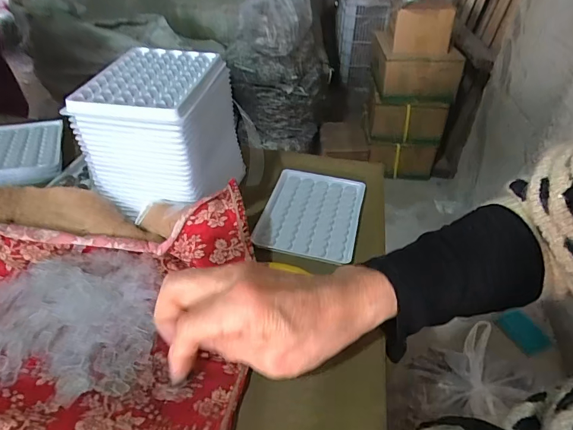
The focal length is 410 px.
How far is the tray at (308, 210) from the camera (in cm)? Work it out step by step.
Opposite edges: (260, 216), (357, 235)
Physical size ≈ 10.1 cm
Size in pixels = sqrt((357 - 260)^2 + (235 - 216)^2) = 99 px
Distance = focal length * physical size / size in pixels = 410 * 10.1 / 99 = 41.8 cm
